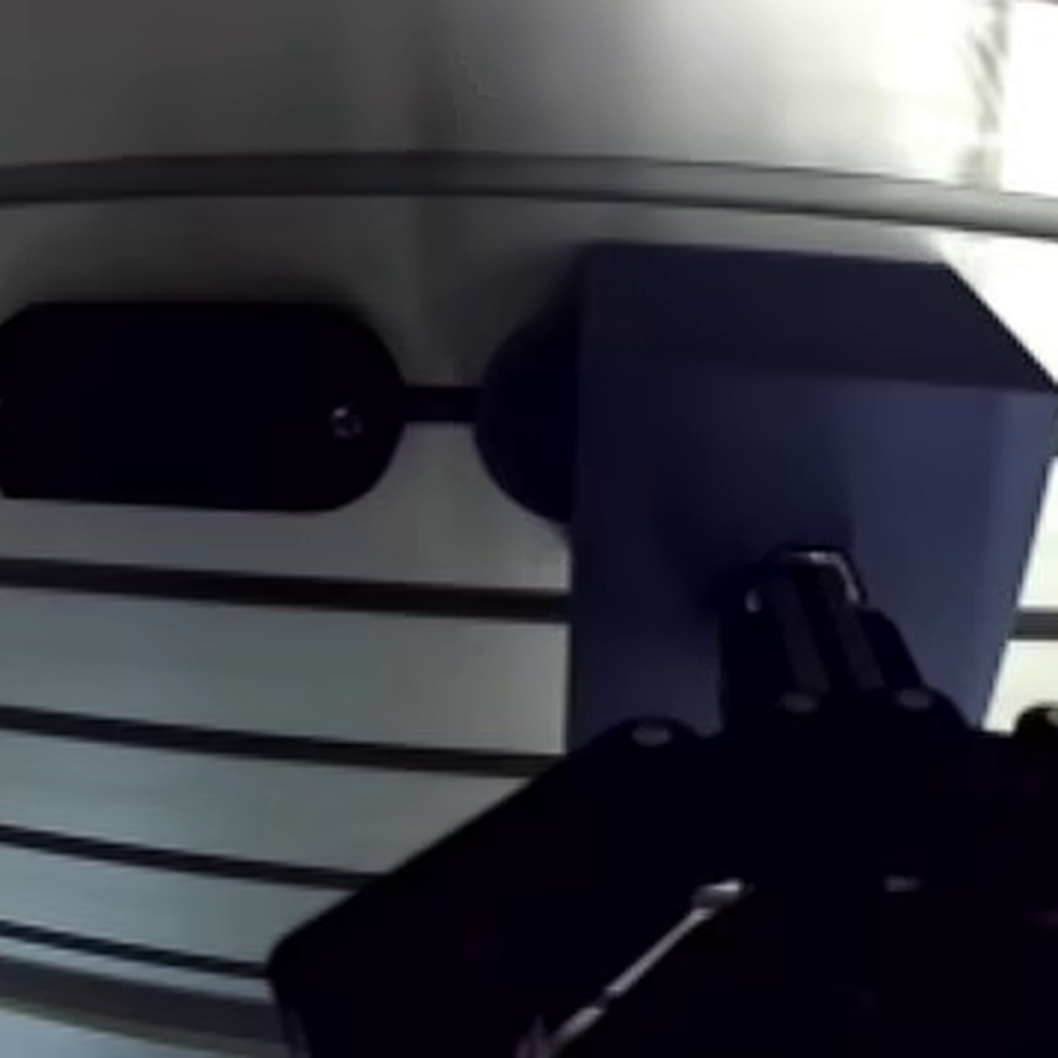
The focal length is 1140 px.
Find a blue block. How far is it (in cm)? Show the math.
Position in the image: (819, 410)
Endpoints: (575, 495), (1038, 503)
Apparent size = √((1038 − 575)² + (503 − 495)²) = 463 px
Real size ≈ 7.3 cm
Depth = focal length × real size ÷ apparent size = 1140 × 7.3 ÷ 463 = 18.0 cm
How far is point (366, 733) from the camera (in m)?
0.285
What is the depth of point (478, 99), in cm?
21.0
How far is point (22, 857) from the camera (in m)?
0.317
